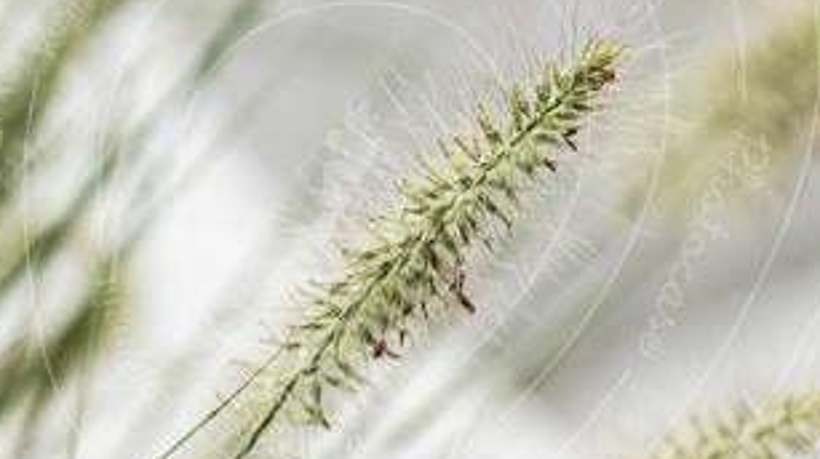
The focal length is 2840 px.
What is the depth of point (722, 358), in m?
0.626
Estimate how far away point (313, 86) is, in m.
0.623
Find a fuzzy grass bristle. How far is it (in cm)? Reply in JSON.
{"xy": [434, 233], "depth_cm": 48.0}
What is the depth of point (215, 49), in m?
0.596
